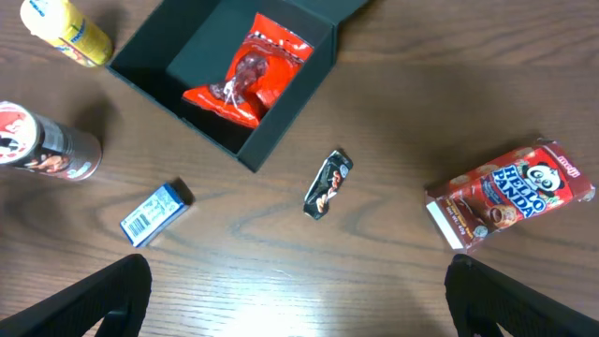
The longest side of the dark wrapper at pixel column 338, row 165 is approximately 8.1 centimeters.
